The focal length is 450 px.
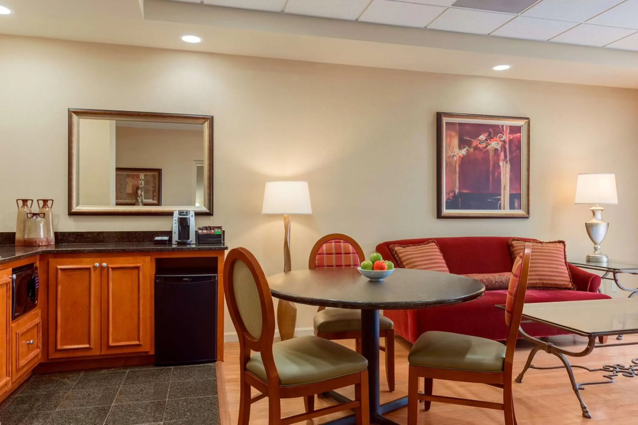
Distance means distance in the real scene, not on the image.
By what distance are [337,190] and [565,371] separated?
88.2 inches

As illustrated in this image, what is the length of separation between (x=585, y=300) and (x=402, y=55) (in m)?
2.48

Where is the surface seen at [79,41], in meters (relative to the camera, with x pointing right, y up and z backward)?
(-1.90, 1.36, -3.55)

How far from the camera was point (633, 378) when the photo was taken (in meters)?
2.99

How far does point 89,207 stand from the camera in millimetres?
3555

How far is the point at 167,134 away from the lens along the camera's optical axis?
12.2 ft

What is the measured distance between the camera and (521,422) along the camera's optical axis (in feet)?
7.77

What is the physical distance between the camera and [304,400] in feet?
8.28

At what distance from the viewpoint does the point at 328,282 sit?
7.59 ft

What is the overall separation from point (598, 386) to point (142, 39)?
4.04 meters

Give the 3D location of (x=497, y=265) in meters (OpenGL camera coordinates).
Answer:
(1.66, -0.49, -4.17)

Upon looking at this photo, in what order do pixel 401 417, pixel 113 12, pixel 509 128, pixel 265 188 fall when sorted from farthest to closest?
pixel 509 128
pixel 265 188
pixel 113 12
pixel 401 417

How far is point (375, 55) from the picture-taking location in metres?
3.84

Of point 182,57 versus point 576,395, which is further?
point 182,57

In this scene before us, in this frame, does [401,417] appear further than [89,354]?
No

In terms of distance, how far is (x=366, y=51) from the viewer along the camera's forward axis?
373 cm

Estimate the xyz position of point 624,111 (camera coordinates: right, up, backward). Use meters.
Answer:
(3.28, 1.09, -4.83)

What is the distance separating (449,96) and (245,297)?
326 cm

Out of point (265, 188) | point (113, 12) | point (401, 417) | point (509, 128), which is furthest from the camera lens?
point (509, 128)

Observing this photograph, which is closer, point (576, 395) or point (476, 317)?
point (576, 395)

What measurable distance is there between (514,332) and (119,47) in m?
3.51

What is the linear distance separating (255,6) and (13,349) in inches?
106

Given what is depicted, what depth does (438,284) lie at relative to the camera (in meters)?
2.25
